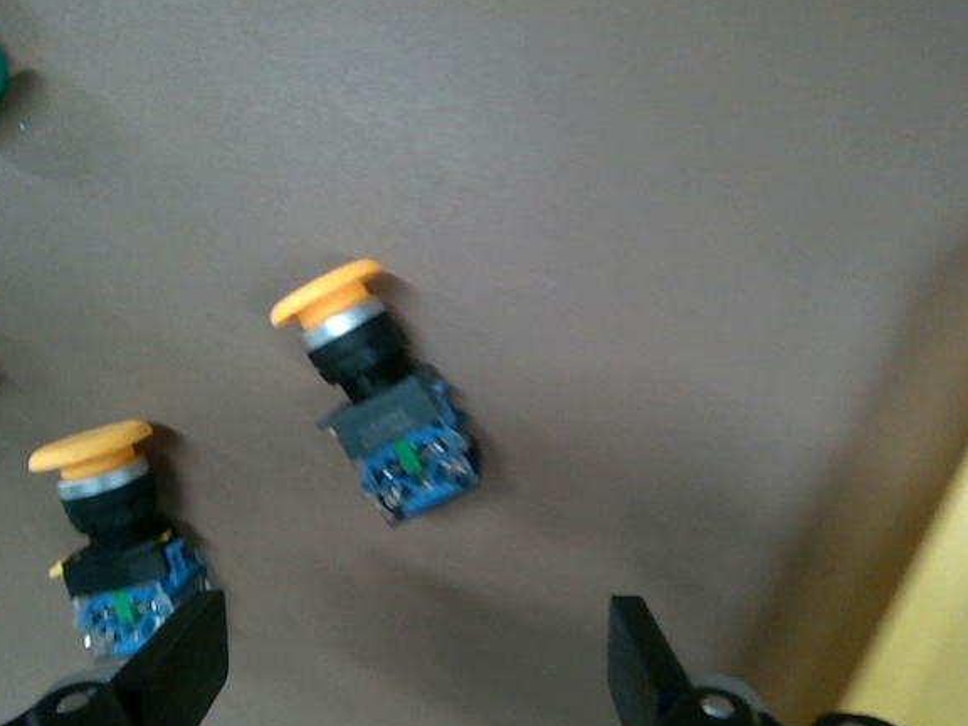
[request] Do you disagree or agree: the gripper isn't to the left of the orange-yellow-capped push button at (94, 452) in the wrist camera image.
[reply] agree
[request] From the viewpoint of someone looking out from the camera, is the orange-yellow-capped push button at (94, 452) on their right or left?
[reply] left
